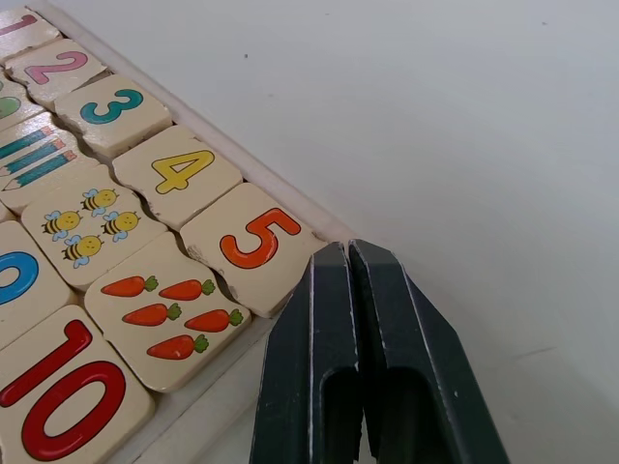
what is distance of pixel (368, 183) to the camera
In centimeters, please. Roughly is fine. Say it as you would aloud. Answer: twelve centimetres
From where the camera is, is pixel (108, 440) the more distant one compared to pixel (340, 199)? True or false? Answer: false
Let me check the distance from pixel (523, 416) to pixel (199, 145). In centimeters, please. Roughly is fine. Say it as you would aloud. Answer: twelve centimetres
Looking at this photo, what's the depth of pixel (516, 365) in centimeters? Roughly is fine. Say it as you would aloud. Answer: nine centimetres
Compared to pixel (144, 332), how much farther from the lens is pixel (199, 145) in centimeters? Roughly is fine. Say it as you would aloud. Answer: three centimetres
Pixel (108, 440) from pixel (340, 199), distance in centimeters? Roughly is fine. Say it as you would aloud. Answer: eight centimetres
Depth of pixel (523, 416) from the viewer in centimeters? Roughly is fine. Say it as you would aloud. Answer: eight centimetres
